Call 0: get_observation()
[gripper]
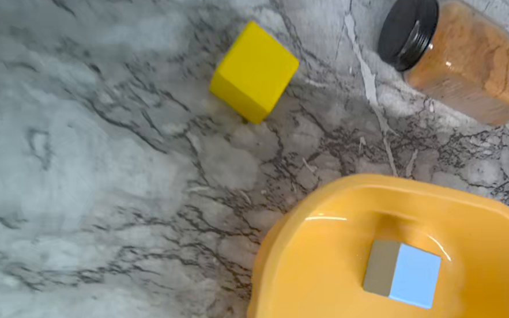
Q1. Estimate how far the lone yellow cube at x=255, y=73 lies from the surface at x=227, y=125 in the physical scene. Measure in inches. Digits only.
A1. 1.4

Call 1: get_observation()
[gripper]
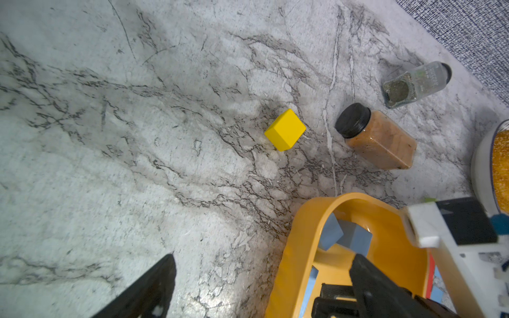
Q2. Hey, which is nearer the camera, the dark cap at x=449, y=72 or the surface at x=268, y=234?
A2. surface at x=268, y=234

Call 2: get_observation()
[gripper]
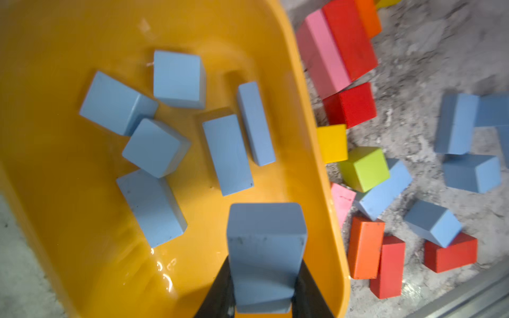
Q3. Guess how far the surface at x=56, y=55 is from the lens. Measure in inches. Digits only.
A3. 4.1

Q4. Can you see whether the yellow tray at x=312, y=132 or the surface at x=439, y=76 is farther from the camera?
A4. surface at x=439, y=76

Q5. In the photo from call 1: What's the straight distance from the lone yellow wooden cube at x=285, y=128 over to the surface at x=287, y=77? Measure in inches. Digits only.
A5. 3.1

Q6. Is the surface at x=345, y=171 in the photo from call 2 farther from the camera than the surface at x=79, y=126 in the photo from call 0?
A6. No

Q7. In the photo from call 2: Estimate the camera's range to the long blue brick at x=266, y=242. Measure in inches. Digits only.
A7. 2.3

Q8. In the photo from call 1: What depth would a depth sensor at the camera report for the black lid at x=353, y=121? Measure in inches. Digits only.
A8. 8.5

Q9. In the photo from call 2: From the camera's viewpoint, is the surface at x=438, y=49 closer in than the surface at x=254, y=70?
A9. No

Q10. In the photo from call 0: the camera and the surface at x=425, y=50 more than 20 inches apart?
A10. No

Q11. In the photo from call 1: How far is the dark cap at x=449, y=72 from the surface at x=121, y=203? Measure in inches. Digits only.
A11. 18.3

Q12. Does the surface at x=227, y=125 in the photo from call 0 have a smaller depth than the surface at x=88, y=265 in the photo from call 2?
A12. No

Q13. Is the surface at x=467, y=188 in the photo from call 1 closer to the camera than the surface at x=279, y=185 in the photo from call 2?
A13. No

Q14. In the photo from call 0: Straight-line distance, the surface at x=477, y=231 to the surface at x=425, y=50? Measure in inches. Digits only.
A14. 4.0

